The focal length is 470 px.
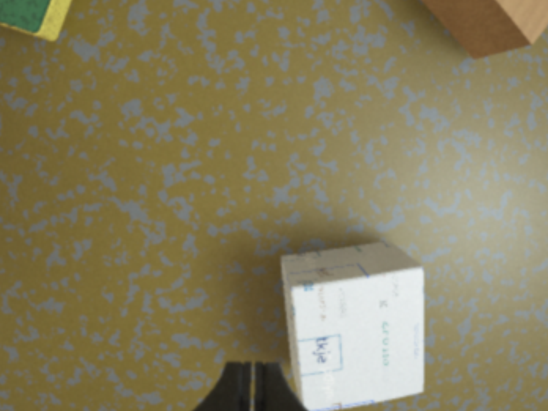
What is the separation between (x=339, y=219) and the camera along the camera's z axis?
23.1cm

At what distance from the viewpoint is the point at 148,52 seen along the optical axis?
0.21m

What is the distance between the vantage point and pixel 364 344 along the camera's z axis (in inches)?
7.58

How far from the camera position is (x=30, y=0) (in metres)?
0.17

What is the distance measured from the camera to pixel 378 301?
0.623 feet

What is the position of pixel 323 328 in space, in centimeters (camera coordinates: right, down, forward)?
(2.0, 5.0, 19.0)

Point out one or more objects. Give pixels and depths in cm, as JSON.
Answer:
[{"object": "box", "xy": [355, 325], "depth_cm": 19.1}]

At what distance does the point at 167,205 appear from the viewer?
0.732ft

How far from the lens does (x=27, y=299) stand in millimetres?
226

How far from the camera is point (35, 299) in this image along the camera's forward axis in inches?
8.91

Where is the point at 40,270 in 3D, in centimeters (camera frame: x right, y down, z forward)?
(-12.0, 3.6, 22.4)
